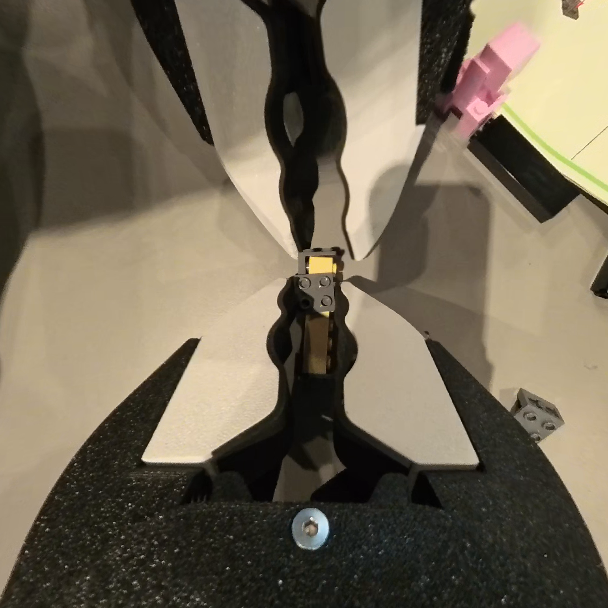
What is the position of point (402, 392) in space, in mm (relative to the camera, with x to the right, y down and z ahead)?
(24, 22, 77)

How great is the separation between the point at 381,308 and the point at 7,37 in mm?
233

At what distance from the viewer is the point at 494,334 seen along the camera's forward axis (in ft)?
0.46

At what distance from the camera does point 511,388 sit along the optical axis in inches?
5.38

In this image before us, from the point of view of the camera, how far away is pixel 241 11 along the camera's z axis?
9.0cm

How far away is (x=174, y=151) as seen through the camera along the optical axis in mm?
159

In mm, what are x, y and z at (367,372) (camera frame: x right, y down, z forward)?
(17, 18, 83)

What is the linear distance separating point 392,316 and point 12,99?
0.22m

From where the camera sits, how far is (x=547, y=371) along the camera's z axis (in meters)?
0.14

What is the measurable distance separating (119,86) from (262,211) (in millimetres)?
111

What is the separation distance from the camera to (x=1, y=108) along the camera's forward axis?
0.552 ft

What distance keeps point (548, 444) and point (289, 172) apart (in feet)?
0.52

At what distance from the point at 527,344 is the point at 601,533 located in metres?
0.09

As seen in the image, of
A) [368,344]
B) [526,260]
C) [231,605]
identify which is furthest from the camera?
[526,260]

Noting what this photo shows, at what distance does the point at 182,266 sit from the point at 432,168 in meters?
0.13

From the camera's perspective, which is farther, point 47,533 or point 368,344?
point 368,344

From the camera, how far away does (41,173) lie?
164 mm

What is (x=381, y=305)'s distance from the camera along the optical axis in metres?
0.11

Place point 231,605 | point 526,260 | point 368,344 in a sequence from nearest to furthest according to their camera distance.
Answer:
point 231,605
point 368,344
point 526,260

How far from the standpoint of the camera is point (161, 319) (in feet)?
0.51

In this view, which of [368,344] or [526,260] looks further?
[526,260]

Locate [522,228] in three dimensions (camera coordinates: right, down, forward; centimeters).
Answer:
(9.9, -3.4, 14.1)
